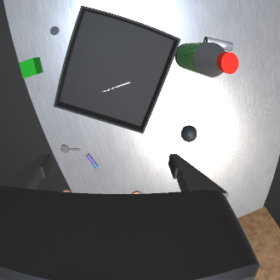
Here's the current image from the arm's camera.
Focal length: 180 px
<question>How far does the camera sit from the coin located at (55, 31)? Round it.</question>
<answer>around 31 cm</answer>
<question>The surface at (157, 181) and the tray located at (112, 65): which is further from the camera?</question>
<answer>the surface at (157, 181)</answer>
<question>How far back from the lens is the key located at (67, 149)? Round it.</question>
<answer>around 44 cm</answer>
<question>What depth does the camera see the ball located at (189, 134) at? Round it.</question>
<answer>around 41 cm</answer>
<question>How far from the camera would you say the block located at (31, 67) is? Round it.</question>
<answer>around 31 cm</answer>
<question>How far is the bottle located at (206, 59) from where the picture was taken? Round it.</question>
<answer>around 24 cm</answer>
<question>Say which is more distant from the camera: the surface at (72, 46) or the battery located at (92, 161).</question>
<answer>the battery located at (92, 161)</answer>
